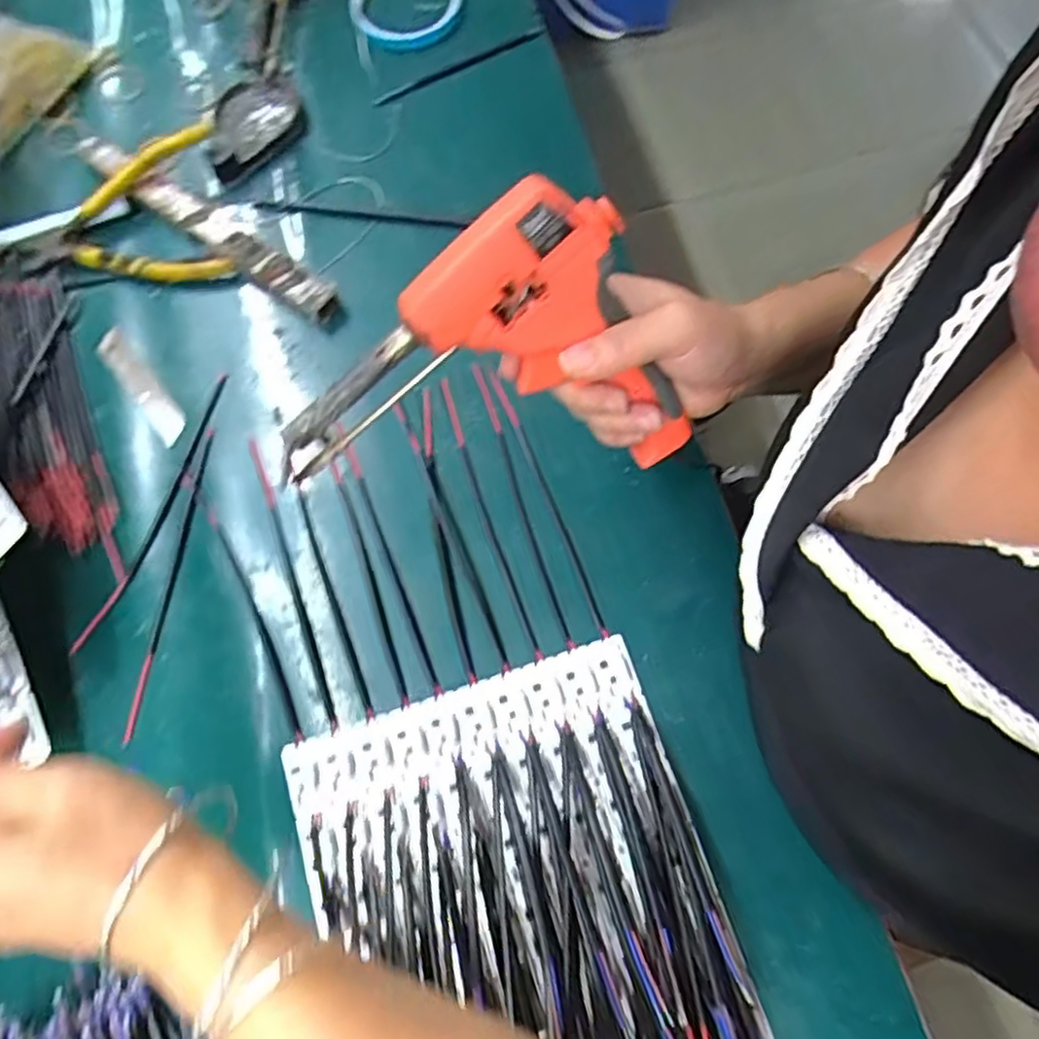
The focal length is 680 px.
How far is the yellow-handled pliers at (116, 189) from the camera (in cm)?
46.6
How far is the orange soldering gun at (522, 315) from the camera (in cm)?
31.8
